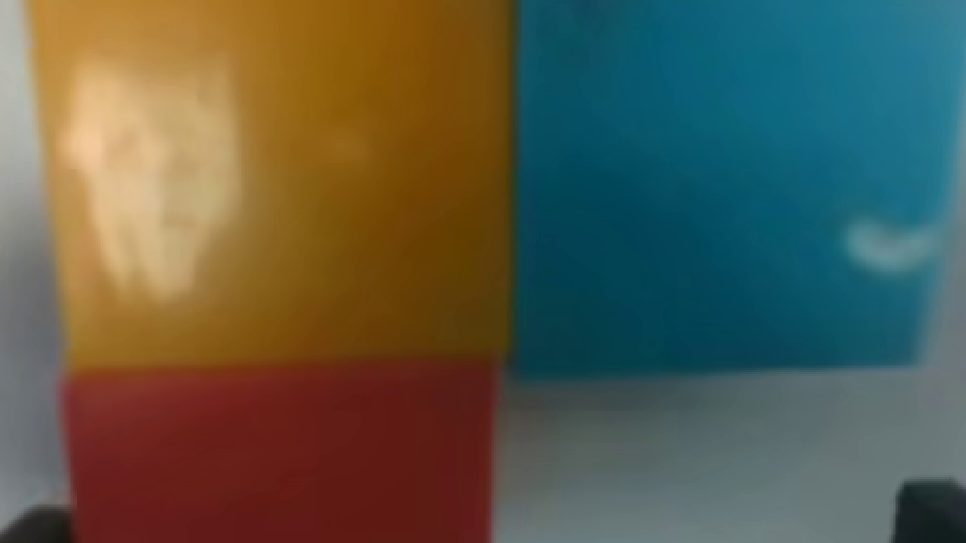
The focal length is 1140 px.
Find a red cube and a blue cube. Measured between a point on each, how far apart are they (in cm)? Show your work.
Red cube: at (279, 534), depth ≈ 10.9 cm
Blue cube: at (739, 147), depth ≈ 10.3 cm
Difference in the image plane ≈ 5.6 cm
Depth difference = 10.9 − 10.3 = 0.6 cm
Total distance = √(difference in the image plane² + depth difference²) = √(5.6² + 0.6²) = 5.6 cm
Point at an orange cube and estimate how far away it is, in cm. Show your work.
Position in the image: (279, 126)
Edge pixels: (43, 134), (510, 130)
Size in the image = √((510 − 43)² + (134 − 130)²) = 467 px
Actual size ≈ 4.0 cm
Distance from the camera = focal length × actual size / size in the image = 1140 × 4.0 / 467 = 9.8 cm
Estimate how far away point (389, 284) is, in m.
0.104
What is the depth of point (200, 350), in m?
0.104
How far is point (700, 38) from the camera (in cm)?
10.0
